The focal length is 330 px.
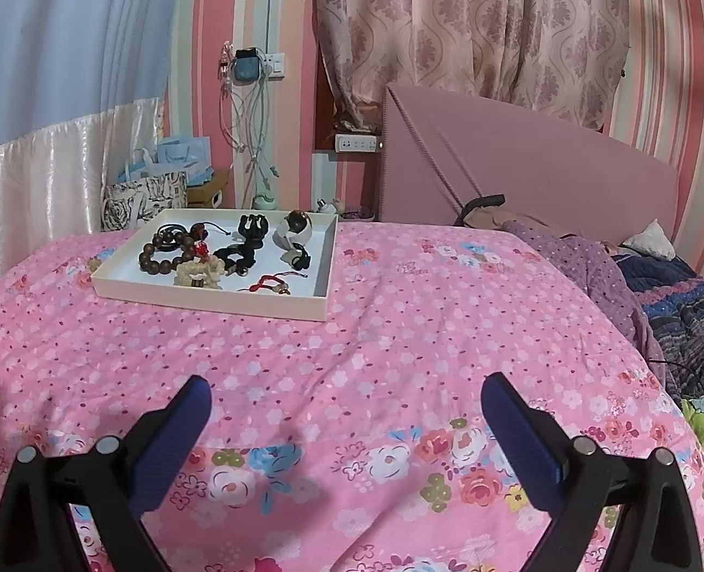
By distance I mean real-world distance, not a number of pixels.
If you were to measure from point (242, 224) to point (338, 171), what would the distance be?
76.2 cm

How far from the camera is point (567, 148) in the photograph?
111.5cm

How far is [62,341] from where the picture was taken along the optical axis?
286 millimetres

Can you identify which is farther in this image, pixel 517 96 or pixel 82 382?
pixel 517 96

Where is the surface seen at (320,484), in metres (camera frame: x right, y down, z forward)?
(-0.022, 0.148, 0.216)

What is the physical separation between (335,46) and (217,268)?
2.858 feet

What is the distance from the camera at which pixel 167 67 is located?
2.789 feet

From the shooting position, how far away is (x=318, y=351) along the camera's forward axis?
0.338 meters

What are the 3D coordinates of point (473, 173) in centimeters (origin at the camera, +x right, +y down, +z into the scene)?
(43.7, -40.1, 109.9)

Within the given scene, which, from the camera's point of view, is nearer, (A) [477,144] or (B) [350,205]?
(A) [477,144]

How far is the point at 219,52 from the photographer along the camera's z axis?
0.862m

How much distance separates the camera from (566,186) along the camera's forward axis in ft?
3.847

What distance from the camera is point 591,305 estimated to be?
1.438 ft

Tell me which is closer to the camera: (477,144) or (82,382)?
(82,382)

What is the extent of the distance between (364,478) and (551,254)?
91.3 centimetres

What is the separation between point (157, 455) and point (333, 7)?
1.133m

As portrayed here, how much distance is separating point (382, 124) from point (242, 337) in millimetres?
922

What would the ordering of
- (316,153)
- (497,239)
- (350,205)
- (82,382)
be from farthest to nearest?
(350,205) > (316,153) > (497,239) > (82,382)

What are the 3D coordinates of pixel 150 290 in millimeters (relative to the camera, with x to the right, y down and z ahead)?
(-247, 6, 358)

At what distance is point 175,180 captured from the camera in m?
0.755

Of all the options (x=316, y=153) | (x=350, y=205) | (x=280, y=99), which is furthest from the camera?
(x=350, y=205)

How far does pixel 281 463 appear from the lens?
8.97 inches

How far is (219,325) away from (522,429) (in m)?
0.343
